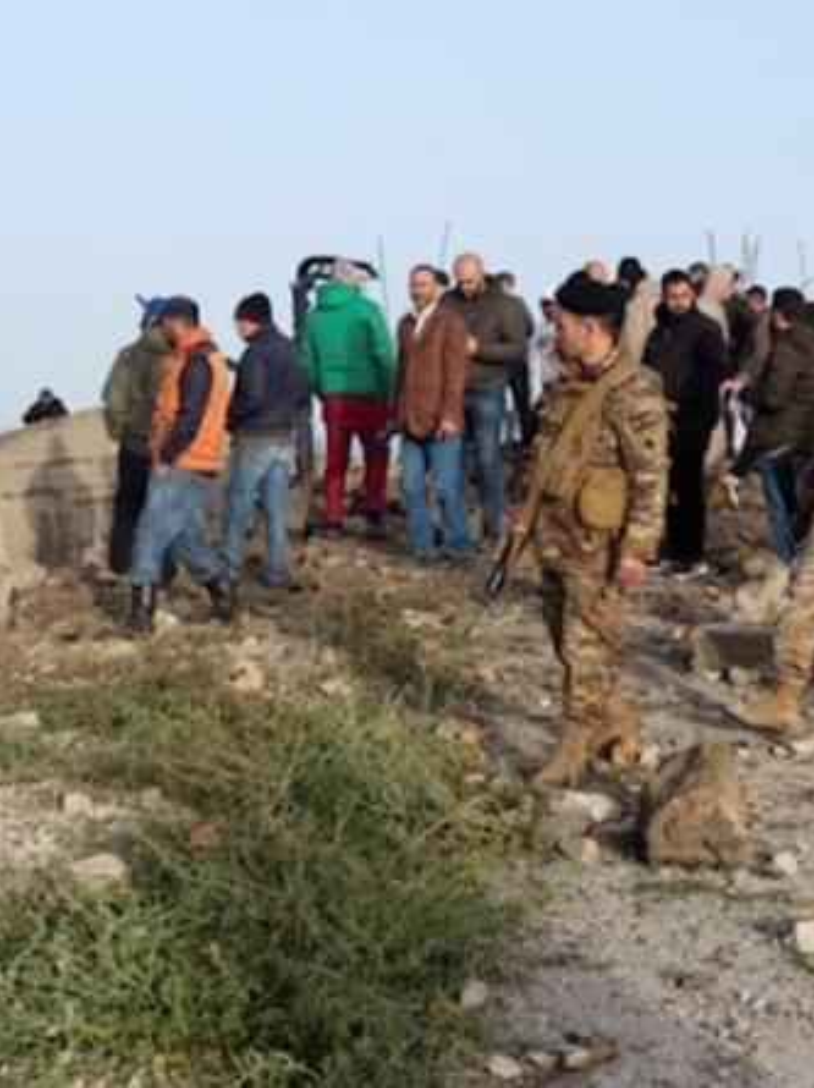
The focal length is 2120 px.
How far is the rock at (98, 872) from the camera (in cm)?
621.1
